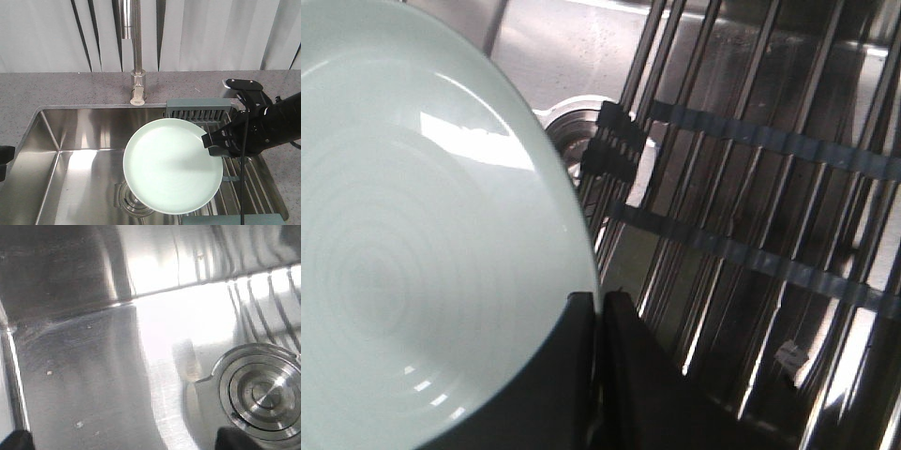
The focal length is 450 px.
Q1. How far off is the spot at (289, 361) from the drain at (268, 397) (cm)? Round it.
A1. around 6 cm

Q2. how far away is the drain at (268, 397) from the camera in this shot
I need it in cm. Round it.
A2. around 53 cm

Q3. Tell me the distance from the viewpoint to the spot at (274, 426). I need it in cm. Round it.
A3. around 52 cm

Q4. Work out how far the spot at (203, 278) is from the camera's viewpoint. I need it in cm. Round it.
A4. around 58 cm

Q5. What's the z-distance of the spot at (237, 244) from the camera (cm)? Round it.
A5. around 55 cm

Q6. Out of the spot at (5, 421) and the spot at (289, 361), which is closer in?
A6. the spot at (5, 421)

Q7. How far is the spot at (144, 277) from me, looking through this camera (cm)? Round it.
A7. around 54 cm

